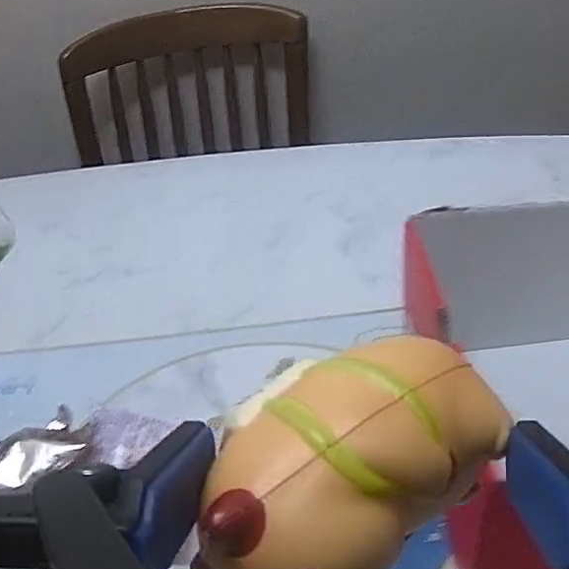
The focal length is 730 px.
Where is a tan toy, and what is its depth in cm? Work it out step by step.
Pixel: (366, 442)
Edges: (263, 398), (403, 540)
Size in pixels = √((403 - 263)² + (540 - 398)²) = 199 px
Actual size ≈ 3.8 cm
Depth = focal length × actual size / size in pixels = 730 × 3.8 / 199 = 13.9 cm
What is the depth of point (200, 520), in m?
0.123
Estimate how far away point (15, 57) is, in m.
1.247
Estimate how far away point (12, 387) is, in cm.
47.1
